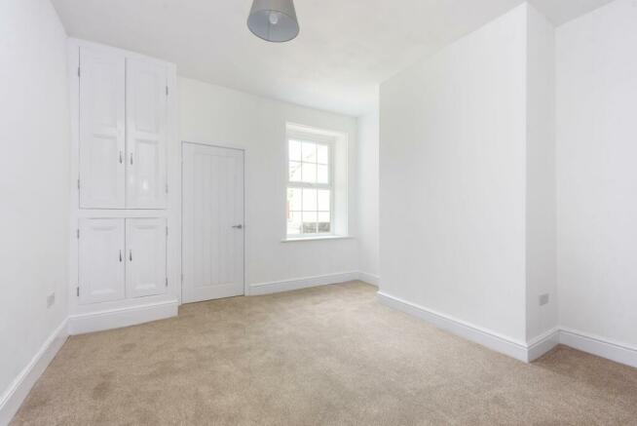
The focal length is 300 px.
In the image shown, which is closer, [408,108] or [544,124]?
[544,124]

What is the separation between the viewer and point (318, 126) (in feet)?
16.0

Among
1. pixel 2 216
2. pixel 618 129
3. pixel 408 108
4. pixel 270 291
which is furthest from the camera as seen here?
pixel 270 291

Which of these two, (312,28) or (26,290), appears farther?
(312,28)

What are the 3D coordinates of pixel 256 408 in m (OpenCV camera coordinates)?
(-0.36, 1.14, 1.77)

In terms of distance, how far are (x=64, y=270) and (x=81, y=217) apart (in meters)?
0.51

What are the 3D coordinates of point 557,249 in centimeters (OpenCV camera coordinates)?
(213, 32, 271)

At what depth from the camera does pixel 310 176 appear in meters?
5.02

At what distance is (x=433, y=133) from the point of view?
10.4 ft

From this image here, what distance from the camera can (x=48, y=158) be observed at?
2.35 metres

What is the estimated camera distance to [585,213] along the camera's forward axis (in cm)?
254

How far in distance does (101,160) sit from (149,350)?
190cm

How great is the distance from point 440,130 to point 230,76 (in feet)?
8.36

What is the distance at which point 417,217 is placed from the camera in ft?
11.1

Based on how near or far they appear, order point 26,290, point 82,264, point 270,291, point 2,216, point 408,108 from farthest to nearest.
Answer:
point 270,291, point 408,108, point 82,264, point 26,290, point 2,216

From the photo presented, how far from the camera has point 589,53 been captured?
2.50 metres

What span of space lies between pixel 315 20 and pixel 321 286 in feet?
11.5

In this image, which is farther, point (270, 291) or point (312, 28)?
point (270, 291)

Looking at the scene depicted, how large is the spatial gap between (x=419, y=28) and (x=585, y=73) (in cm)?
142

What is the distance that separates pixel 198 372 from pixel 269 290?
2191 mm

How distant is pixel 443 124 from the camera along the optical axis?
3068 mm

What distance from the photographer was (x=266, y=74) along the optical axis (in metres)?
3.67

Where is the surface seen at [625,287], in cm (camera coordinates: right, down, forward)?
(236, 57, 234)
